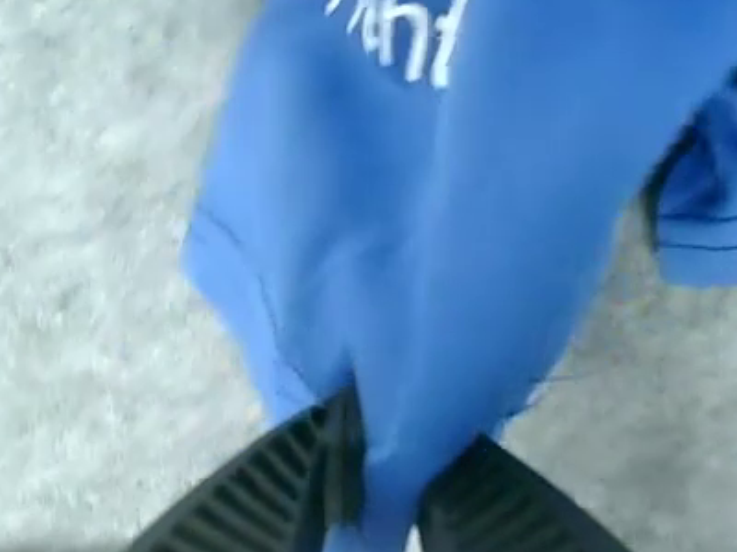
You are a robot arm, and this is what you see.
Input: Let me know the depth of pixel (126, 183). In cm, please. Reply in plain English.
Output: It's about 22.5 cm away.
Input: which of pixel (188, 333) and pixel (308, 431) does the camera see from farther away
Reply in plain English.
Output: Pixel (188, 333), it's more distant.
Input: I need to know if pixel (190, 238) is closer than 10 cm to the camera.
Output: No
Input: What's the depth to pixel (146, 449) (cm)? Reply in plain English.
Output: Depth: 23.9 cm.
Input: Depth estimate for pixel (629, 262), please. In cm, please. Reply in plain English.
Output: Its depth is about 20.9 cm.
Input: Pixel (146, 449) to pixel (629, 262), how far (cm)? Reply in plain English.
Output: Looks like 14.2 cm.
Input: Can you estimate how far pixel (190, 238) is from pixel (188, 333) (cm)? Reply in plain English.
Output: It's about 3.8 cm.
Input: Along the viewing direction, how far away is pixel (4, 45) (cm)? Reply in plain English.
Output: It's about 22.3 cm away.
